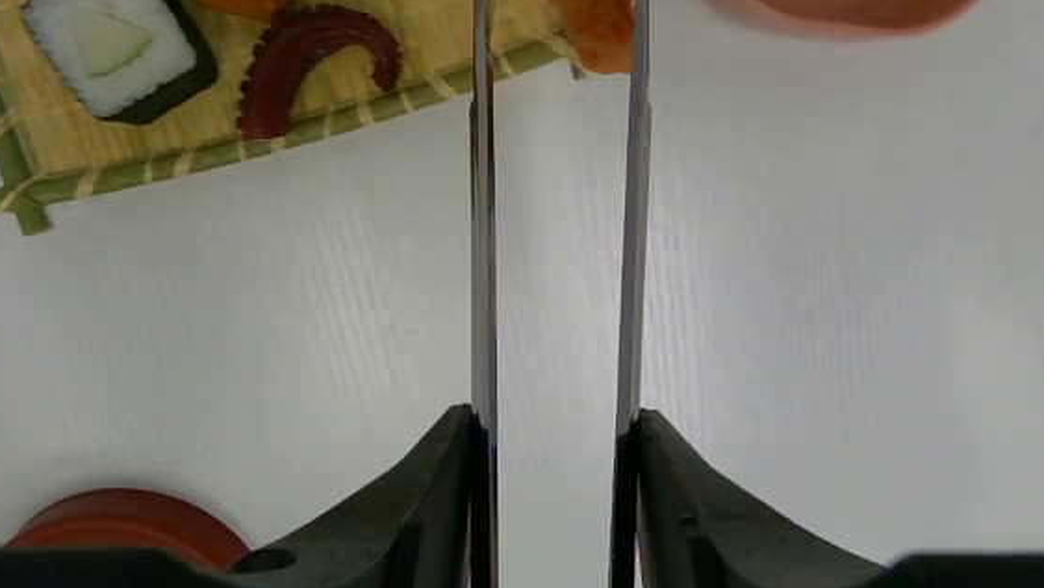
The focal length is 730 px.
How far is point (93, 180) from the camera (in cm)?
24.8
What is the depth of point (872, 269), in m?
0.297
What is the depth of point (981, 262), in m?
0.299
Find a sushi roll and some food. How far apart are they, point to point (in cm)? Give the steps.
Sushi roll: pixel (112, 28), depth ≈ 22.5 cm
Food: pixel (301, 38), depth ≈ 23.9 cm
Offset in the image plane ≈ 5.5 cm
Depth offset = 23.9 - 22.5 = 1.4 cm
Straight-line distance = √(offset in the image plane² + depth offset²) = √(5.5² + 1.4²) = 5.7 cm
